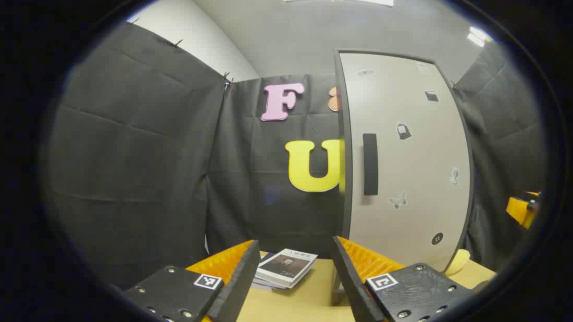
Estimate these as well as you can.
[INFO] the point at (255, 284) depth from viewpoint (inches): 17.7
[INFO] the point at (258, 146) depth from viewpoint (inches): 42.4
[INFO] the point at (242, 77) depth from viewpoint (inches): 94.1
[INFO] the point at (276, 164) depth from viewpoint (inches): 40.0
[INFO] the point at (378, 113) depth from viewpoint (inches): 14.8
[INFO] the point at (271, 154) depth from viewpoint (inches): 41.1
